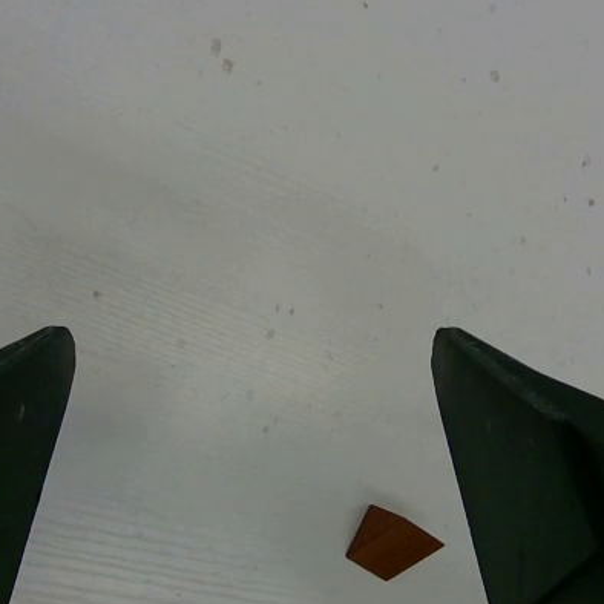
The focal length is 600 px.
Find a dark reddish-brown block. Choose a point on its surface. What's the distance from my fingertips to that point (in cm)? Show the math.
Where the fingertips would meet: at (246, 370), depth: about 14.8 cm
Dark reddish-brown block: at (387, 546), depth: about 29.7 cm
Ahead = object depth - fingertip depth = 29.7 - 14.8 = 14.9 cm
Right of the fingertips: about 6.2 cm
Down from the fingertips: about 11.3 cm
Distance = sqrt(ahead^2 + right^2 + down^2) = sqrt(14.9^2 + 6.2^2 + 11.3^2) = 19.7 cm
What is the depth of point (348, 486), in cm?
30.5
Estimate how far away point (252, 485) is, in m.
0.284
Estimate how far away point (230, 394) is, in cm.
28.5
